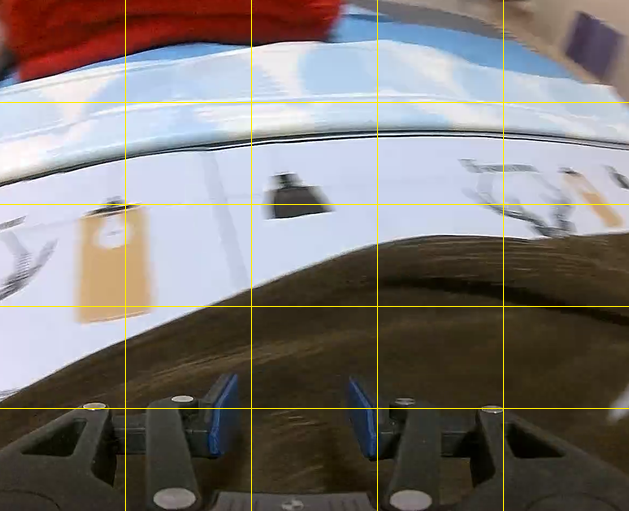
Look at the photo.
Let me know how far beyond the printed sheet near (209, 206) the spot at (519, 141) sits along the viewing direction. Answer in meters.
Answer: 0.200
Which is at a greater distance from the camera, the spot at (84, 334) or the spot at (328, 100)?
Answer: spot at (328, 100)
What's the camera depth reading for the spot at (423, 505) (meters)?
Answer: 0.056
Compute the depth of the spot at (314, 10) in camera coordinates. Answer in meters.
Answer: 0.588
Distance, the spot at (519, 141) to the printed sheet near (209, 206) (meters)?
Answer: 0.474
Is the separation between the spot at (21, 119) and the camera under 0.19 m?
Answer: no
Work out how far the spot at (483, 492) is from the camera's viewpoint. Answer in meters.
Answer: 0.058
